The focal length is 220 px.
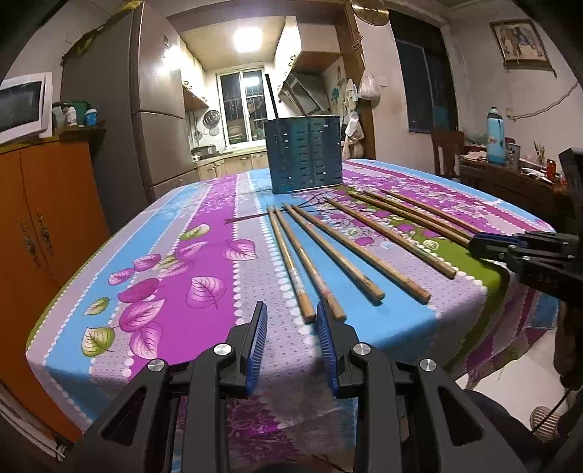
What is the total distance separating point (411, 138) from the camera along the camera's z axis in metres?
1.532

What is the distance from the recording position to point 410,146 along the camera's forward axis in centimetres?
155.9

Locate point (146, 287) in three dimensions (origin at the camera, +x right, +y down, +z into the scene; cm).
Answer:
(-13.6, 3.8, 17.8)

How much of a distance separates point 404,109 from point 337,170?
163.9cm

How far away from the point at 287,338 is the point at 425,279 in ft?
0.360

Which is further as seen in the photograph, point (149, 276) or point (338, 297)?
point (149, 276)

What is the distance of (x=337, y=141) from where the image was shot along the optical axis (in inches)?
15.24

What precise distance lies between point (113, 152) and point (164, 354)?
41.40 inches

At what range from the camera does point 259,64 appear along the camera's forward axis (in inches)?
107.82

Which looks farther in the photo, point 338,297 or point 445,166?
point 445,166

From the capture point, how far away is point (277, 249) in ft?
0.710

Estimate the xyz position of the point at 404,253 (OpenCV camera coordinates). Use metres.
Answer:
(0.102, 0.005, 0.183)

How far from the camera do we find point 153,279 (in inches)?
7.42

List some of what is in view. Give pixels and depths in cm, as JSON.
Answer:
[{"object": "tabletop", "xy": [175, 291], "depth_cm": 16.9}]

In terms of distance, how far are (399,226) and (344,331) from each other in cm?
18.5

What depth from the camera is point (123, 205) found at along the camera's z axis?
809mm

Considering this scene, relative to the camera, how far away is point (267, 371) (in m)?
0.101

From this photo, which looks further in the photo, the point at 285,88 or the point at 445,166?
the point at 285,88
